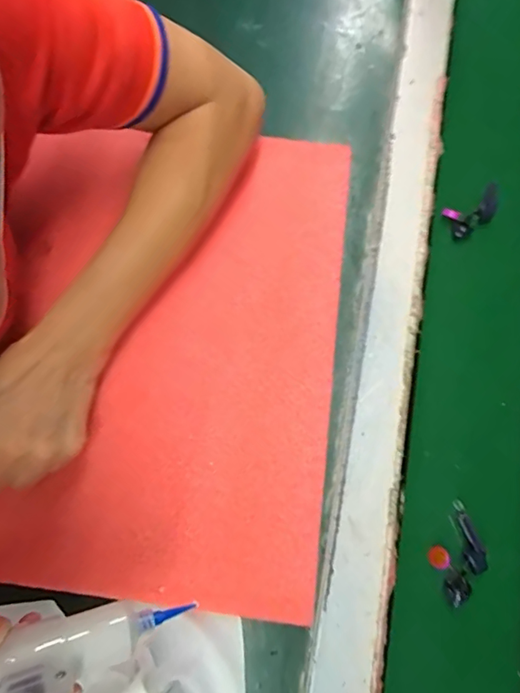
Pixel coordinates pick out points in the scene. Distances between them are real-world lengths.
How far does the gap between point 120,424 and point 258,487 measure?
0.327ft

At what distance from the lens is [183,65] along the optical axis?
302mm

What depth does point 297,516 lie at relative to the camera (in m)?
0.306

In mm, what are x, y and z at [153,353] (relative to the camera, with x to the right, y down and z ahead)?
(-72, 5, 335)

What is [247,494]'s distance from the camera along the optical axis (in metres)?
0.312

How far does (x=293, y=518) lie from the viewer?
0.306 m

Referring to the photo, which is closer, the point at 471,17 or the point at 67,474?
the point at 67,474

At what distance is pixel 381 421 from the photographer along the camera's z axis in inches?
13.07

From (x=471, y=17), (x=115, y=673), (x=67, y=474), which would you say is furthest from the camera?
(x=471, y=17)

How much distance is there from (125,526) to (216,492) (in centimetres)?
5.9

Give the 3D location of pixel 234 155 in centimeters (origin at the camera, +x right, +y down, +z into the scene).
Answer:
(-1.7, -12.9, 33.2)

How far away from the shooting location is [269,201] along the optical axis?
1.229 feet

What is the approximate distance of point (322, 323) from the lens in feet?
1.133

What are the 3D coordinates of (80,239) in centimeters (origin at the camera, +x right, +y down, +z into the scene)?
(-13.6, -8.2, 37.6)

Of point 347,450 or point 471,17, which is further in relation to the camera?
point 471,17

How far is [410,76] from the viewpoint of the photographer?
42.0 centimetres

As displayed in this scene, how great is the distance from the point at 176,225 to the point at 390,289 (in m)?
0.160

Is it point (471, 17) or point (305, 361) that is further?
point (471, 17)

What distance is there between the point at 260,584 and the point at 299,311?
0.177 m

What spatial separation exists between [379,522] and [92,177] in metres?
0.324

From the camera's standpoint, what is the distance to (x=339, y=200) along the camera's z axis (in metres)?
0.376

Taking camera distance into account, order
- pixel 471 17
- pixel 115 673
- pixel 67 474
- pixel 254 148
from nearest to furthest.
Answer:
1. pixel 115 673
2. pixel 67 474
3. pixel 254 148
4. pixel 471 17

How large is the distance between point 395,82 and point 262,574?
39.9cm
